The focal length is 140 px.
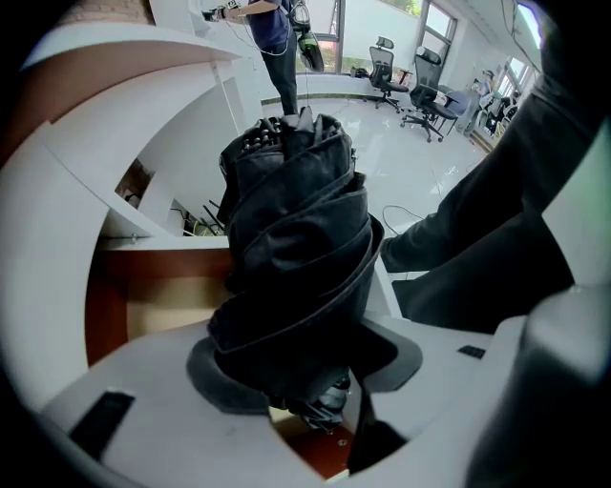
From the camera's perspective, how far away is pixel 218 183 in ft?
1.89

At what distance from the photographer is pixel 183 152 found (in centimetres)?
40.2

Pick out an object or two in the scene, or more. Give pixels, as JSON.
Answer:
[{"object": "folded black umbrella", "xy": [291, 238]}, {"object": "open wooden drawer", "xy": [153, 300]}]

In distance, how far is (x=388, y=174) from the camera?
1.00 meters

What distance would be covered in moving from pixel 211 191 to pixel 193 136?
0.879ft

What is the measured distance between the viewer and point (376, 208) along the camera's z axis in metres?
0.86

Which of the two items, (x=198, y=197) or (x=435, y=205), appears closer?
(x=198, y=197)

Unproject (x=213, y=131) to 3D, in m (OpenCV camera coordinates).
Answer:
(-0.333, -0.392, 0.387)

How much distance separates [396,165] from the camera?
1.07 metres

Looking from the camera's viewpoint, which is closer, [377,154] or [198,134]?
[198,134]

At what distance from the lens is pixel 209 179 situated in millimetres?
544

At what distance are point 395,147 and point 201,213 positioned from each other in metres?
1.79

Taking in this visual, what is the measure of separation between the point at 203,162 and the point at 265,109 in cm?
196.0

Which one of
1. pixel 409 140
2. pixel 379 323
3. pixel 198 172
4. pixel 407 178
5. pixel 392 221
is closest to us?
pixel 379 323

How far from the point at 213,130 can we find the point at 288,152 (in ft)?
1.86

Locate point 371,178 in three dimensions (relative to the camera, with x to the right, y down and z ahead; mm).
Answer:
(495, -463, 980)

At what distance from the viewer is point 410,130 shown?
1.43m

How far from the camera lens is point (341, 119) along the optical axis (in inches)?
56.14
